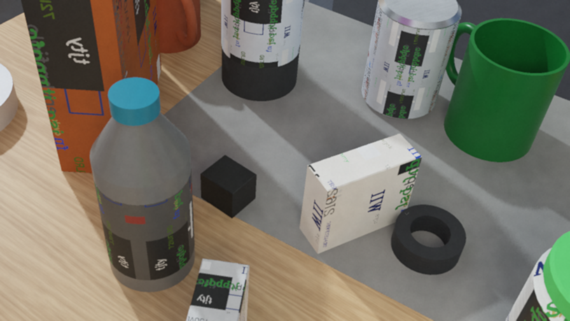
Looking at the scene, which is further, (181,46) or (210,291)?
(181,46)

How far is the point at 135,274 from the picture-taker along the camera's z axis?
0.474 metres

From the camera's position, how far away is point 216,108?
64.0 centimetres

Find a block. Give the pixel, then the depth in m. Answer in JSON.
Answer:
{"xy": [228, 186], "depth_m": 0.528}

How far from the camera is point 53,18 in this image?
0.462 m

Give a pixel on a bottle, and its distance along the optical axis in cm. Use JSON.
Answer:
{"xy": [144, 190], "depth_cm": 41.3}

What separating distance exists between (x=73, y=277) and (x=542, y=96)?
1.324 feet

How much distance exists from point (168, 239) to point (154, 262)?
24 mm

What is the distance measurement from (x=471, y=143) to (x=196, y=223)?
10.22 inches

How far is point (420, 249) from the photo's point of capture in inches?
20.05

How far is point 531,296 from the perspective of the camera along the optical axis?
15.46 inches

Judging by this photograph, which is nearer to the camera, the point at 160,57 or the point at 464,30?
the point at 464,30

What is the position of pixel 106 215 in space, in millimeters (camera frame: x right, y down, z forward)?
(-118, 36, 442)

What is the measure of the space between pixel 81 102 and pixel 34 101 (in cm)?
14.1

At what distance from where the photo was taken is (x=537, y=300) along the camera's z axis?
0.384m

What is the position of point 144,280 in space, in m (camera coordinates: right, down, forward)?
(-0.100, 0.086, 0.479)

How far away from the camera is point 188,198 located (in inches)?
17.78

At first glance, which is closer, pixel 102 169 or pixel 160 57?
pixel 102 169

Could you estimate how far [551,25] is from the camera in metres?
2.184

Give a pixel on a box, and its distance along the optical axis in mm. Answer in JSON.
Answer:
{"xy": [357, 192], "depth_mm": 492}
